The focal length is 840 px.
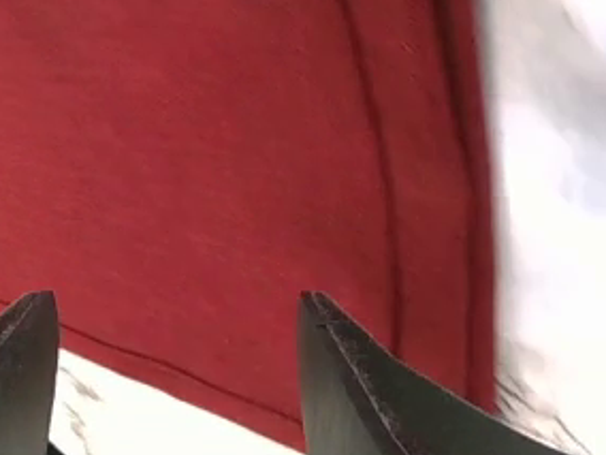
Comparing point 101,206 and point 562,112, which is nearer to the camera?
point 562,112

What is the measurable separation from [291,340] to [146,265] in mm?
52

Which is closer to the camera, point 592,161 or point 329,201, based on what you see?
point 592,161

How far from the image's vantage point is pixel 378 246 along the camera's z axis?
19.8cm

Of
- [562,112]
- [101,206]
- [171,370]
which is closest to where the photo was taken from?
[562,112]

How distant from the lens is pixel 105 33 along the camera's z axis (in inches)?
8.24

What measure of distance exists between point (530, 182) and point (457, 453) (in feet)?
0.335

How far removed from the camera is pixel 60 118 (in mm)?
238

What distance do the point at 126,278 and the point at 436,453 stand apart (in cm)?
19.5

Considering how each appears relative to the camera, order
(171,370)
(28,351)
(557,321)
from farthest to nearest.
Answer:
(171,370)
(557,321)
(28,351)

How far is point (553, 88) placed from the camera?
0.160m

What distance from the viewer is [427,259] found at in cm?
19.2

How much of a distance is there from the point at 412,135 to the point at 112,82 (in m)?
0.087

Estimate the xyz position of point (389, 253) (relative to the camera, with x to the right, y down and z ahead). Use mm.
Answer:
(19, 6, 197)

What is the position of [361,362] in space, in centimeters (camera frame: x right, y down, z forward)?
(0.7, 1.7, 11.0)

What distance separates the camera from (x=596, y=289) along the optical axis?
179mm

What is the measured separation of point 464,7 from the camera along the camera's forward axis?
6.20 inches

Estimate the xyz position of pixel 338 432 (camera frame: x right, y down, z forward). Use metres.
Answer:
(0.004, 0.025, 0.103)

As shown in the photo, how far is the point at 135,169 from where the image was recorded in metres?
0.232

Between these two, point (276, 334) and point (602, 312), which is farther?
point (276, 334)

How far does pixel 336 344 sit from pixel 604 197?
0.076 metres

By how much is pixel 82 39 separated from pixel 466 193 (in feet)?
0.353

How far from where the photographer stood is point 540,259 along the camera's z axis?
0.183 m
